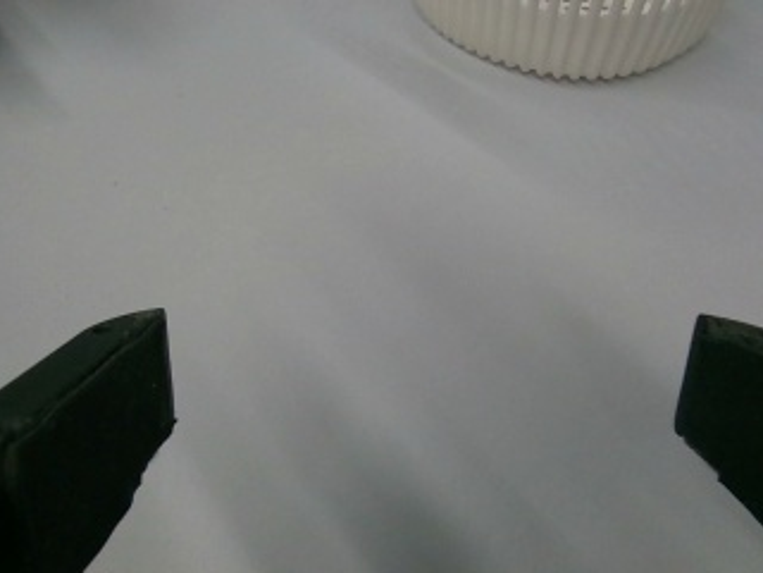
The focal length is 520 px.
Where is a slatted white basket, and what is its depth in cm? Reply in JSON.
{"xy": [563, 39], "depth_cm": 21.0}
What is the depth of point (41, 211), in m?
0.21
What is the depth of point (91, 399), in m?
0.07
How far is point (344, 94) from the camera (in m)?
0.24
